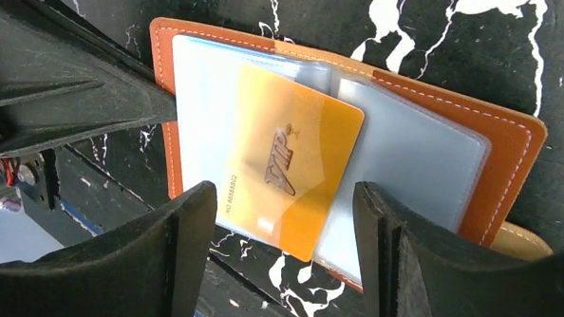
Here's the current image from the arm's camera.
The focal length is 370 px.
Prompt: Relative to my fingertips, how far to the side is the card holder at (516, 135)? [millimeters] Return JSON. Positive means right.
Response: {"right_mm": 73}

